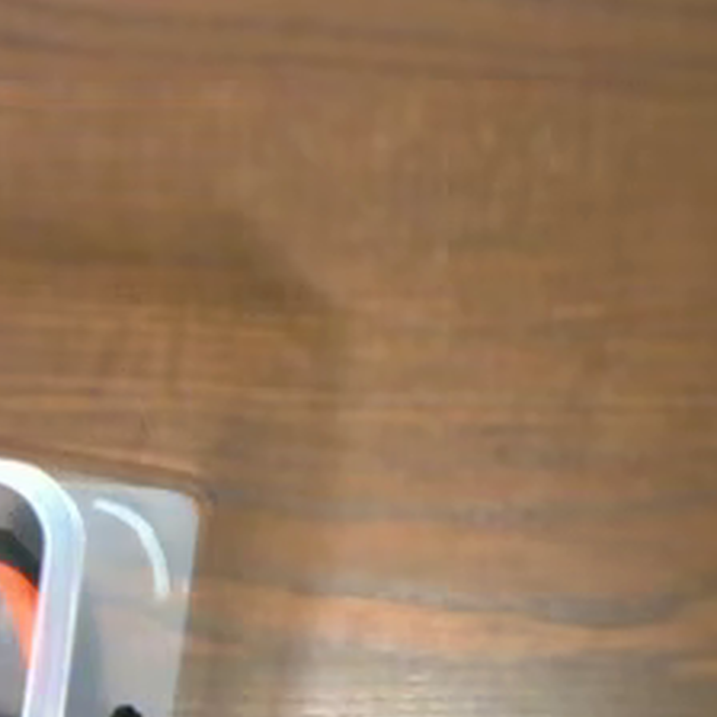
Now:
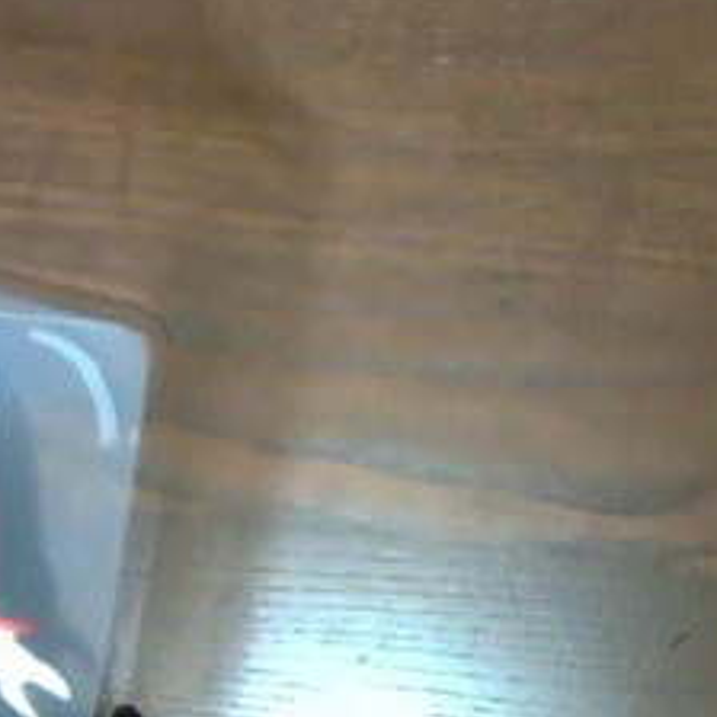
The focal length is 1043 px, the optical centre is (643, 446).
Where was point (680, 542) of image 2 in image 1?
[668, 648]
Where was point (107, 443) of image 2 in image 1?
[161, 596]
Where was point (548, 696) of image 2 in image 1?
out of view
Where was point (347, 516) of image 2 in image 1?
[373, 647]
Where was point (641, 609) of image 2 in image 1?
[638, 712]
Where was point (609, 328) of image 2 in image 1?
[593, 465]
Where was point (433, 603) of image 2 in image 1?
out of view
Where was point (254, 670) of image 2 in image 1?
out of view
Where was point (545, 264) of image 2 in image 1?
[535, 415]
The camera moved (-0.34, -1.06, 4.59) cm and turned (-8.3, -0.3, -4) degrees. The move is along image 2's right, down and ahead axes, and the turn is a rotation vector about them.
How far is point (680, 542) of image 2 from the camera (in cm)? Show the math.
In image 1: (668, 648)
Lens distortion: small
Without the rotation = (668, 648) rotated by (8.3, 0.3, 4) degrees = (664, 496)
Disparity in y = 496 - 542 = -46 px
Pixels from centre = 496 - 446 = 50 px
Depth = (focal length * move down - pixels from centre * move ahead) / disparity = (1043 * (-1.06) - 50 * 4.59) / (-46) = (-1105.58 - 229.5) / (-46) = -1335.08 / (-46) = 29.0 cm
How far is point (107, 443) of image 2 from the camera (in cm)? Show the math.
In image 1: (161, 596)
Lens distortion: small
Without the rotation = (161, 596) rotated by (8.3, 0.3, 4) degrees = (167, 410)
Disparity in x = 167 - 107 = 60 px
Pixels from centre = 167 - 643 = -476 px
Depth = (focal length * move right - pixels from centre * move ahead) / disparity = (1043 * (-0.34) - (-476) * 4.59) / 60 = (-354.62 - (-2184.84)) / 60 = 1830.22 / 60 = 30.5 cm
